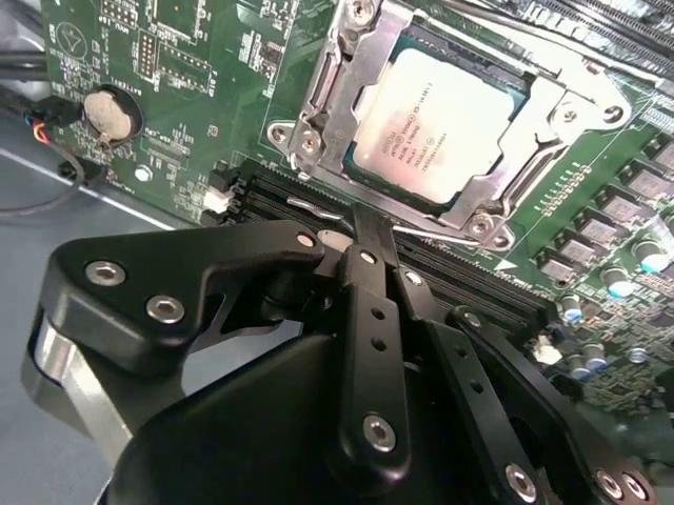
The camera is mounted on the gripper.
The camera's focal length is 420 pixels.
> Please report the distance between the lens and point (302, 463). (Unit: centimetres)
6.2 centimeters
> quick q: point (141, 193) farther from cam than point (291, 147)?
Yes
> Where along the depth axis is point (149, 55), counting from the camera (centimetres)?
15.2 centimeters
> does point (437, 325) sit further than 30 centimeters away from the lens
No
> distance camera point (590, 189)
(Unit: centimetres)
14.3 centimeters
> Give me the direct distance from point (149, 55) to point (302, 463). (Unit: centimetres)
15.1 centimeters
